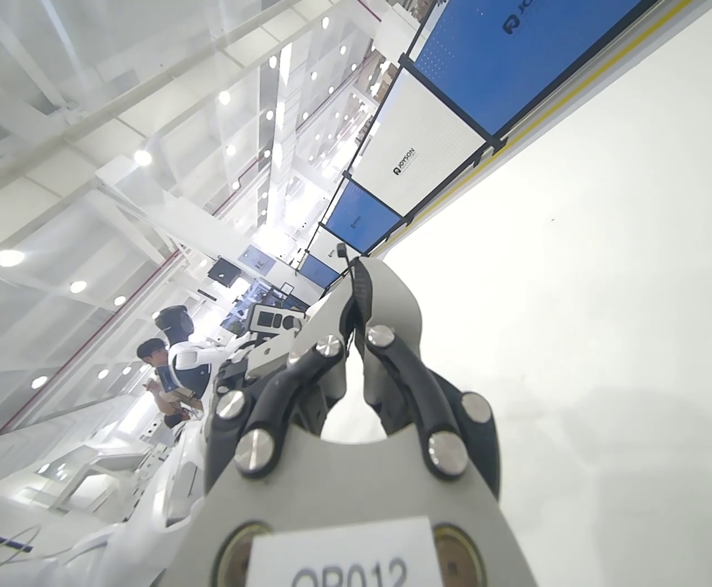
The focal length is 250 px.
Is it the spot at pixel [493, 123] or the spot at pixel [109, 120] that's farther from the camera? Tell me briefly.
I think the spot at pixel [109, 120].
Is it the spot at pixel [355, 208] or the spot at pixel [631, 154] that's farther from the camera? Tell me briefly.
I think the spot at pixel [355, 208].
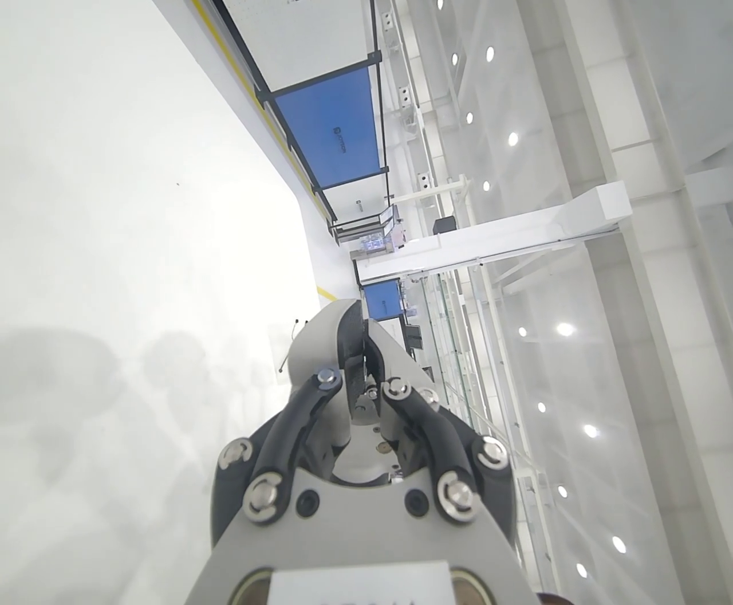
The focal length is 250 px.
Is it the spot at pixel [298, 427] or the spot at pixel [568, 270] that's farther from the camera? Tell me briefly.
I think the spot at pixel [568, 270].
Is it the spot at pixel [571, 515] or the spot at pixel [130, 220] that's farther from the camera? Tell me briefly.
I think the spot at pixel [571, 515].
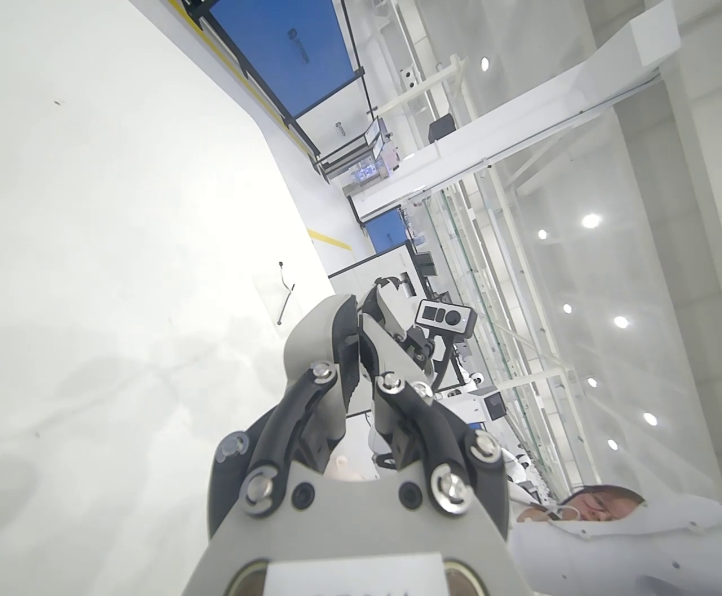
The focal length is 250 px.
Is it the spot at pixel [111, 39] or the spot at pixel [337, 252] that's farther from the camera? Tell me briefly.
I think the spot at pixel [337, 252].
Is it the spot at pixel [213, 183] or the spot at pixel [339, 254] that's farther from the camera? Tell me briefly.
I think the spot at pixel [339, 254].
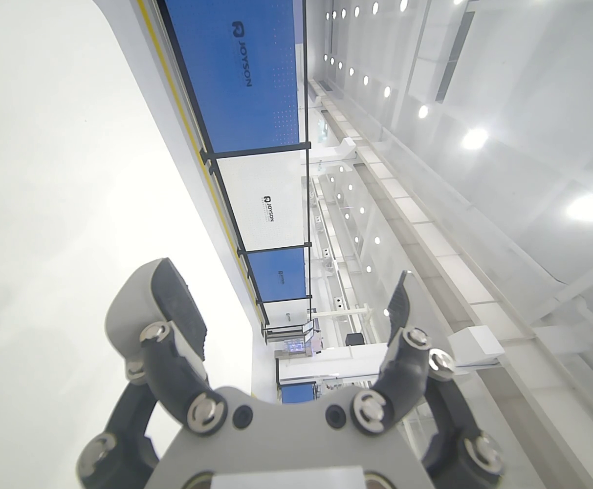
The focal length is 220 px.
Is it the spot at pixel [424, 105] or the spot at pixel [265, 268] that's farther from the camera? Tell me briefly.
I think the spot at pixel [424, 105].
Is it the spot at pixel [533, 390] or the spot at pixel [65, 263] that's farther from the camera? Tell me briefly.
I think the spot at pixel [533, 390].
